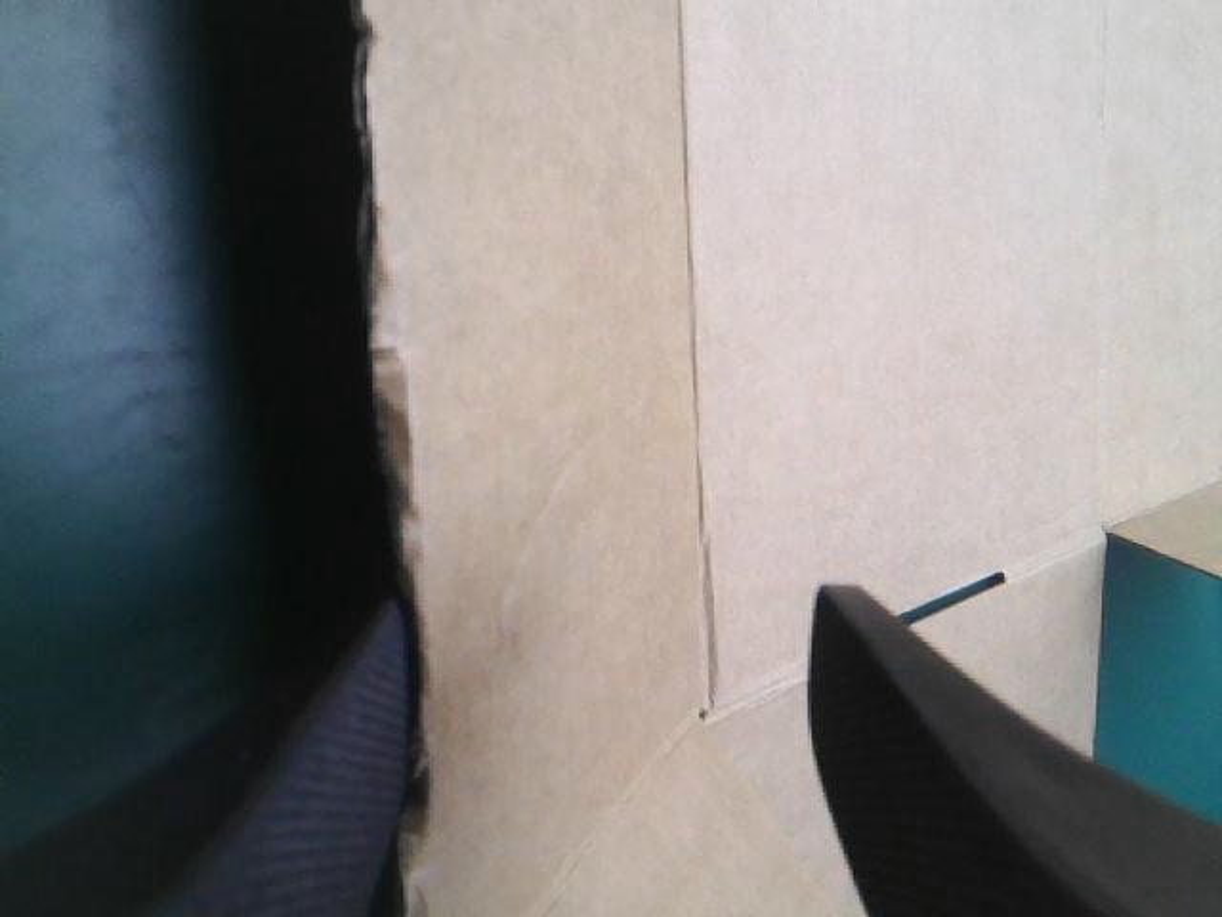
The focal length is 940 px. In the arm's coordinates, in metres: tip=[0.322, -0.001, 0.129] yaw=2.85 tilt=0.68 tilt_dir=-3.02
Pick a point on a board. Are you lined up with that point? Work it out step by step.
Board: at (879, 287)
Going straight down, the gripper lands at: (414, 566)
Gap right in the image ≈ 0.132 m
Gap up in the image ≈ 0.048 m
Image right, in the arm's axes = (cos(yaw), sin(yaw)) = (cos(2.85), sin(2.85)) = (-0.958, 0.287)
Image up, in the arm's axes = (-sin(yaw), cos(yaw)) = (-0.287, -0.958)
Move = gap right × image right + gap up × image up = 0.132 × (-0.958, 0.287) + 0.048 × (-0.287, -0.958) = (-0.140, -0.008) m
Target = tip + move = (0.322, -0.001) + (-0.140, -0.008) = (0.182, -0.009) m
Distance to move = √((-0.140)² + (-0.008)²) = 0.140 m
Lined up (within 0.02 m)? 0.140 ≥ 0.02, so no
